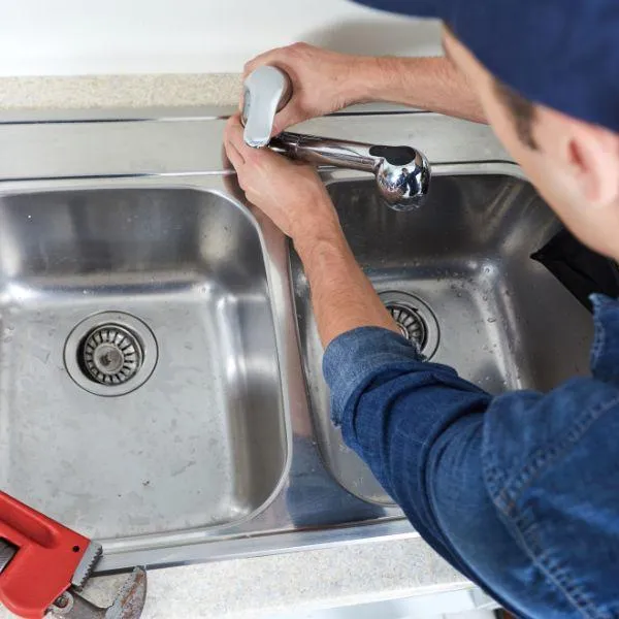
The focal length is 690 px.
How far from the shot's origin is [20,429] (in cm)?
81

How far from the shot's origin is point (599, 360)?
483 millimetres

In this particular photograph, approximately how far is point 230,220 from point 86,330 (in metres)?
0.24

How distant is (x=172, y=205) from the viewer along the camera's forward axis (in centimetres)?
82

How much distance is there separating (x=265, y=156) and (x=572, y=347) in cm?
46

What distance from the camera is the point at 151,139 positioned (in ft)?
2.63

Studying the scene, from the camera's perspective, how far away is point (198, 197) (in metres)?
0.81

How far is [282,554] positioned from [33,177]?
0.49 m

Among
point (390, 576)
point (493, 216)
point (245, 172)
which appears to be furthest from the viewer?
point (493, 216)

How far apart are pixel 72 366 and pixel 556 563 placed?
2.09 ft

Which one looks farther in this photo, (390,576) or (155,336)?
(155,336)

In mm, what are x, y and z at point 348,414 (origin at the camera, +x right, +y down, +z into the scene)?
(33, 89, 582)

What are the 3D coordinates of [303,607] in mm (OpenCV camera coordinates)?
(-5, 265, 609)

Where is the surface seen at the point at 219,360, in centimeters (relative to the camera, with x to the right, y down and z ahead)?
(-12, 7, 88)

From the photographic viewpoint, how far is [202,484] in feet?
2.67

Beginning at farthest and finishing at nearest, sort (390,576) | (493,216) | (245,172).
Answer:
(493,216)
(245,172)
(390,576)

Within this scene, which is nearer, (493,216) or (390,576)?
(390,576)

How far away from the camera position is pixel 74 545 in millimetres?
575

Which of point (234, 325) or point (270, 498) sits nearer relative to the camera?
point (270, 498)

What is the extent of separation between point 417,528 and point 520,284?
0.49 metres

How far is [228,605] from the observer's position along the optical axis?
0.60 m

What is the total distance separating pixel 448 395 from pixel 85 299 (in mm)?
543

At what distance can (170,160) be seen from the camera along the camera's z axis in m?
0.80
